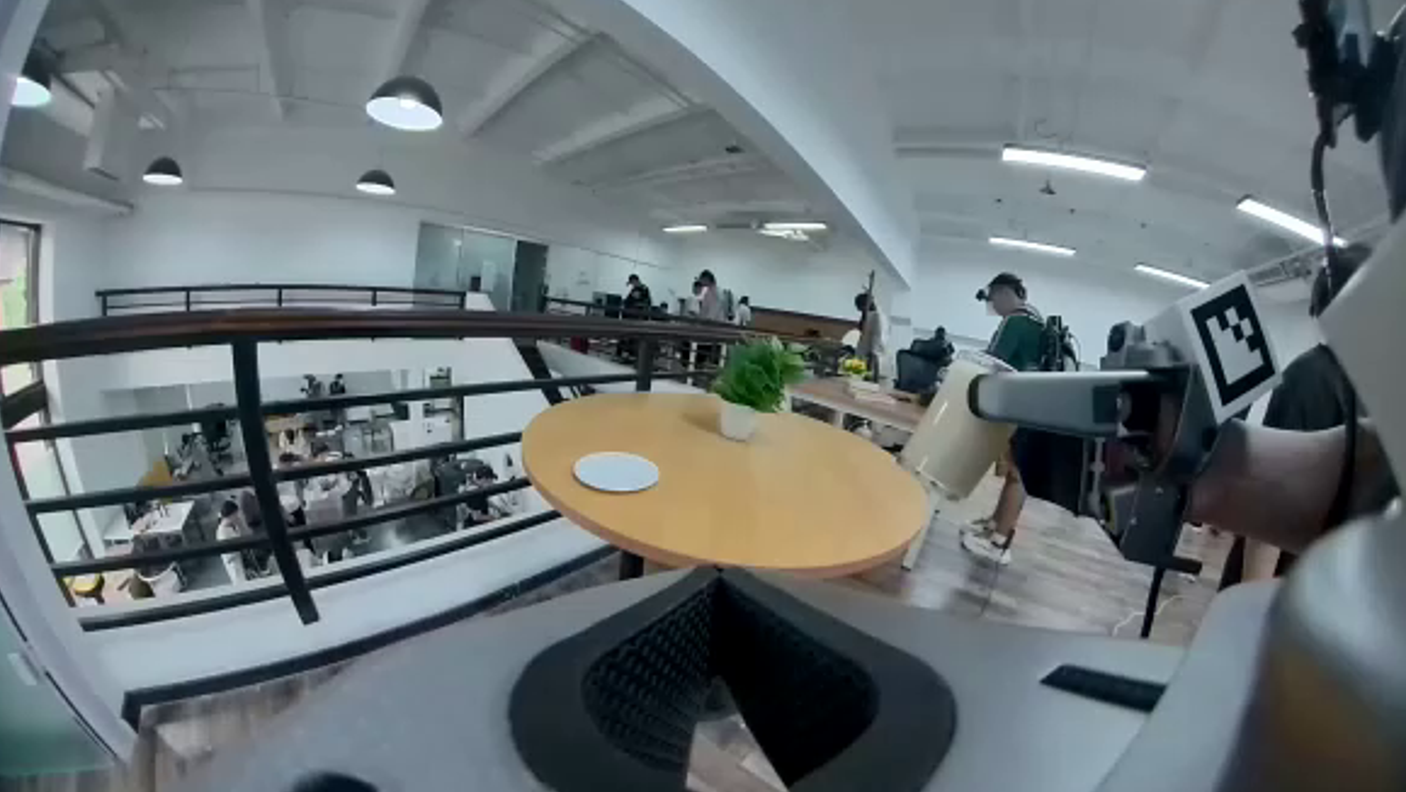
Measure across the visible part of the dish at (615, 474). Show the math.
Actual span ≈ 14.8 cm
Edge pixels: (574, 472), (656, 472)
Span in the image = 656 − 574 = 82 px
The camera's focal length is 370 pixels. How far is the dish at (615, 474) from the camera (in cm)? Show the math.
Distance = focal length × actual span / span in the image = 370 × 14.8 / 82 = 66.8 cm
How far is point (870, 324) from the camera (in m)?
3.136
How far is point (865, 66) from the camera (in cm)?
254.1
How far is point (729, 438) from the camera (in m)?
0.962
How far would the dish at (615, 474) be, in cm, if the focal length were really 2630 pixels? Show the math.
Distance = focal length × actual span / span in the image = 2630 × 14.8 / 82 = 474.7 cm
